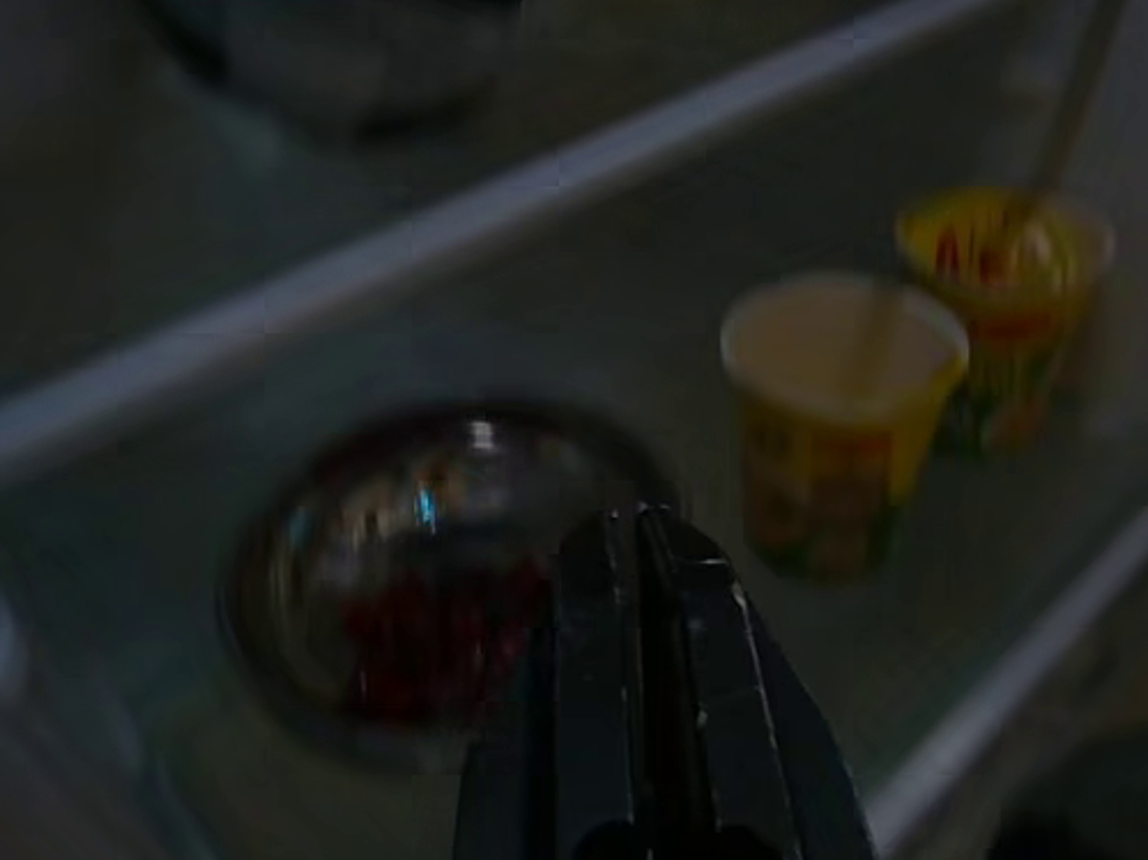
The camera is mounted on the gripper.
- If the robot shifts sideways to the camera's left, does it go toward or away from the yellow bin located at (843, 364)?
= away from
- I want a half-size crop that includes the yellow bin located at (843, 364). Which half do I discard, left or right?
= left
